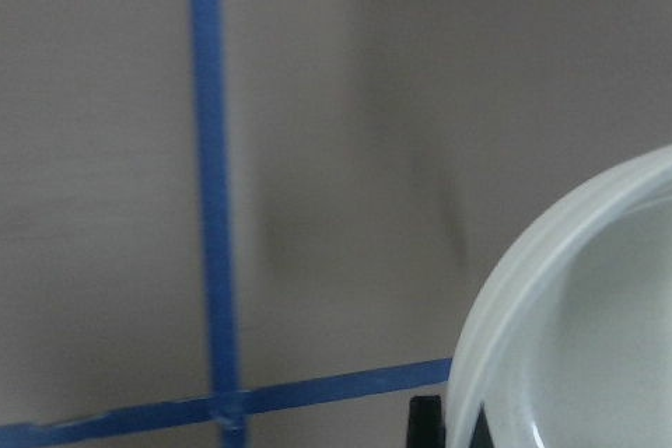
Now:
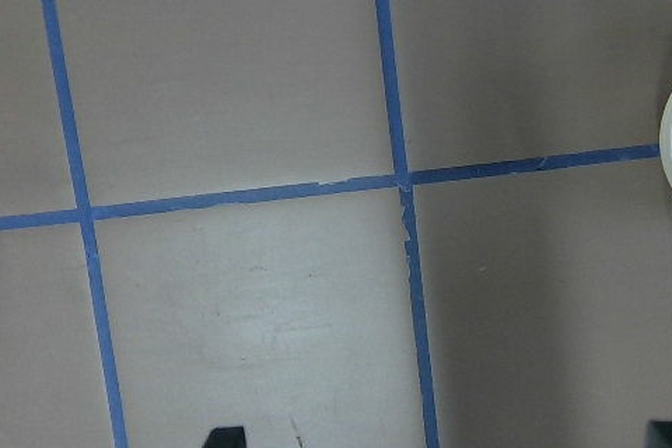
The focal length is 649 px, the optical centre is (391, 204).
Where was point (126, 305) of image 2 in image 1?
out of view
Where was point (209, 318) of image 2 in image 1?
out of view
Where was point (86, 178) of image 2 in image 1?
out of view
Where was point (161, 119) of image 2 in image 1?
out of view
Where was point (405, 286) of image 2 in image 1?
out of view
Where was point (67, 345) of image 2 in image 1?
out of view
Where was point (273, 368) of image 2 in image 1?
out of view
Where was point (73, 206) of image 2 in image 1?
out of view
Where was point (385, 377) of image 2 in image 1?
out of view
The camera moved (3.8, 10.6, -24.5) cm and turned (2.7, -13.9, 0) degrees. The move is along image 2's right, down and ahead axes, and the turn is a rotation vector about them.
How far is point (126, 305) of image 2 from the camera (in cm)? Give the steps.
Same point in image 1: out of view, so can't triangulate
Depth by eye ≈ 49.3 cm
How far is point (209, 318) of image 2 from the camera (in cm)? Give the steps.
Same point in image 1: out of view, so can't triangulate
Depth by eye ≈ 49.5 cm
